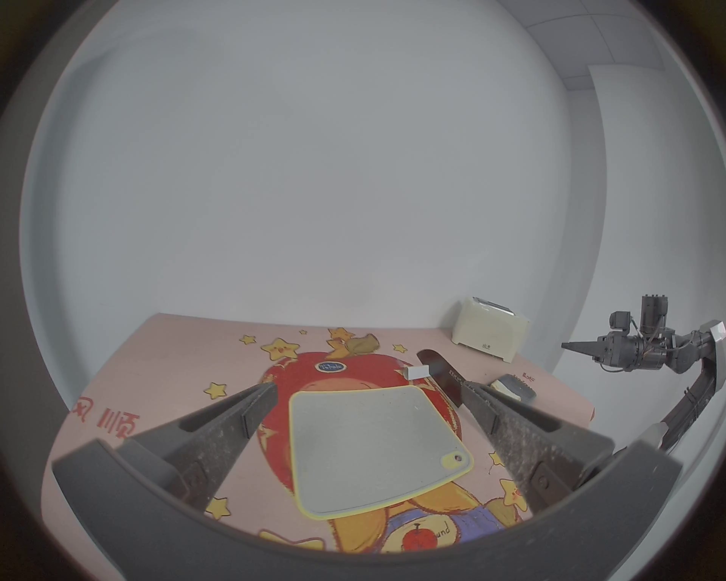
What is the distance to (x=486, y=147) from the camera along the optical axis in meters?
0.385

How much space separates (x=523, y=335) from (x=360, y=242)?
20.30 inches

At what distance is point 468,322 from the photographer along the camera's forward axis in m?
0.472

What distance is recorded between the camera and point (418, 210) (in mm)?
452

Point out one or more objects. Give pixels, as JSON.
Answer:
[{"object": "cutting board", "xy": [370, 442]}]

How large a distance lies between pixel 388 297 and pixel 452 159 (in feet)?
1.267

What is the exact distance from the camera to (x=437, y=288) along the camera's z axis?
47.7cm

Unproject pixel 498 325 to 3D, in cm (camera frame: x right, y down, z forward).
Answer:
(36.1, 9.6, 45.5)

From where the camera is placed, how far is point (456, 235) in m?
0.446

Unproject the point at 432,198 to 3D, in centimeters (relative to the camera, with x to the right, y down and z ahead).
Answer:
(16.9, -22.2, 44.0)

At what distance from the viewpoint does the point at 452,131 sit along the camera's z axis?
39.4 cm

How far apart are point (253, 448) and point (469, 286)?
539mm

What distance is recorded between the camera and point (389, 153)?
0.436 metres

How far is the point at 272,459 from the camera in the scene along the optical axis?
0.181 meters

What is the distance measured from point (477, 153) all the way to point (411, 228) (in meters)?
0.267
